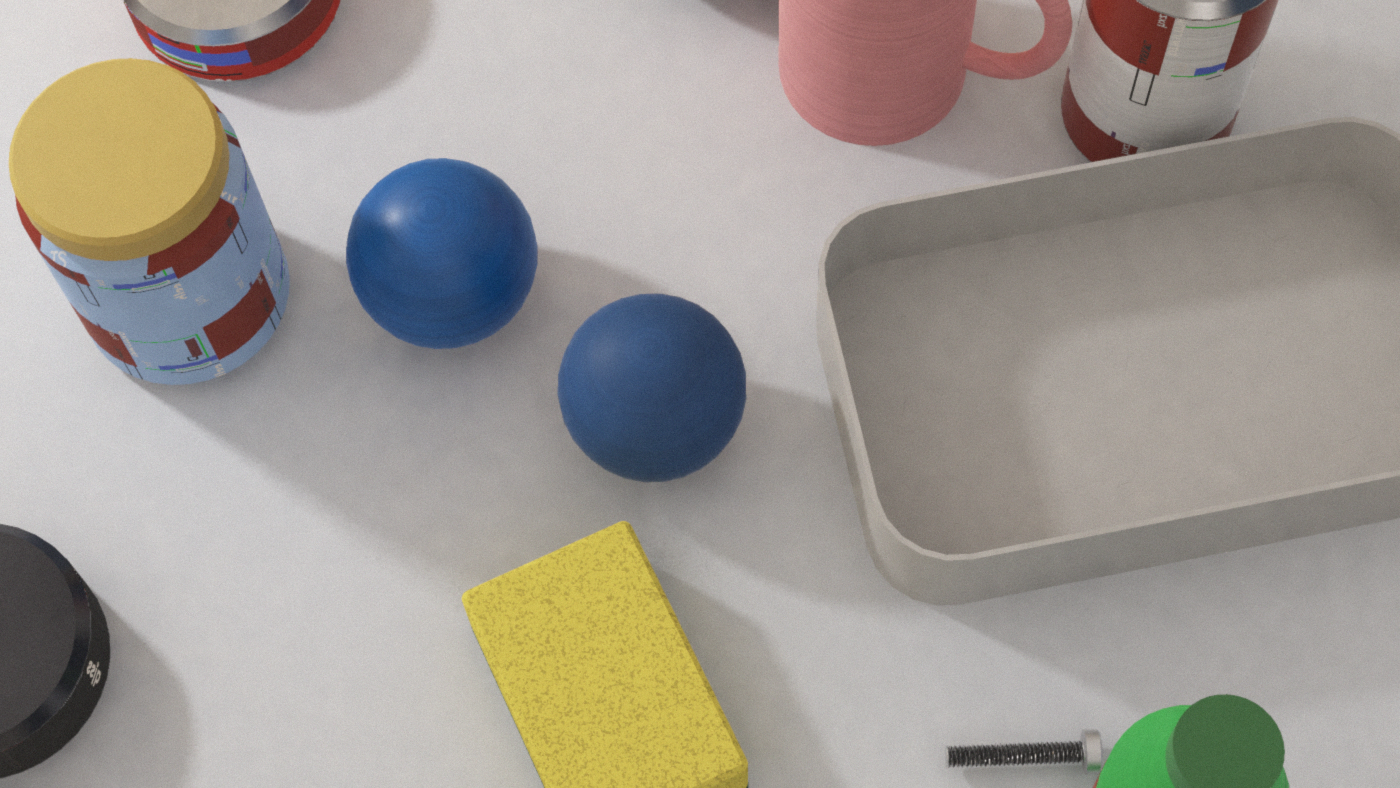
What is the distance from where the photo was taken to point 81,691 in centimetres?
80.8

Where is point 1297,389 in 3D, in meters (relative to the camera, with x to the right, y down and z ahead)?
(0.217, -0.002, 0.864)

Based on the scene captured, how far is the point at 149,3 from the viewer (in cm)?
90.5

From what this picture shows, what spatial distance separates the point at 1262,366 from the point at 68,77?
0.435m

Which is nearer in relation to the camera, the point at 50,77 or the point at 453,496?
the point at 453,496

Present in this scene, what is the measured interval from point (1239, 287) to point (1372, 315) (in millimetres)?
49

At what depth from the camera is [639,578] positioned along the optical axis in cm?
80.9

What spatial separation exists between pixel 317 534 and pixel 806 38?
0.252 meters

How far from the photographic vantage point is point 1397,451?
0.853 meters

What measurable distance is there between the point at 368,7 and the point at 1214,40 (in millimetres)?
337

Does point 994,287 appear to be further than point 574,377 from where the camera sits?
Yes

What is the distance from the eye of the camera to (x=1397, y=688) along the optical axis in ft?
2.694

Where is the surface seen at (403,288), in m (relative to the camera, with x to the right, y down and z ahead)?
(-0.104, -0.037, 0.830)

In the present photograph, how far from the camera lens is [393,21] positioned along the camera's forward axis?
94.0cm

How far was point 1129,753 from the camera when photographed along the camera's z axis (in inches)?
26.81

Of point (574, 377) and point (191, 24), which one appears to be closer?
point (574, 377)

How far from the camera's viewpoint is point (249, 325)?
2.817 ft
